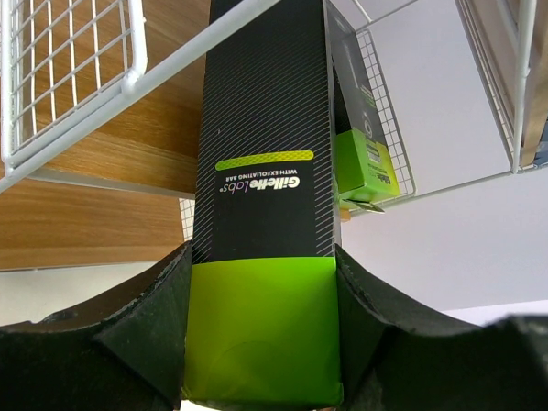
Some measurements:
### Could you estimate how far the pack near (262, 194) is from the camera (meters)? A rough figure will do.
0.13

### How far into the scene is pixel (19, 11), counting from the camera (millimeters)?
143

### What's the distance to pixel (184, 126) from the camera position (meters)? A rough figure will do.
0.20

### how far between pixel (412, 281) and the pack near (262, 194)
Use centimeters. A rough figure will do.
83

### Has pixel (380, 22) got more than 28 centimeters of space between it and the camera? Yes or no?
yes

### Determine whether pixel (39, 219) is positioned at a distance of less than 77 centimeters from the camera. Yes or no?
yes

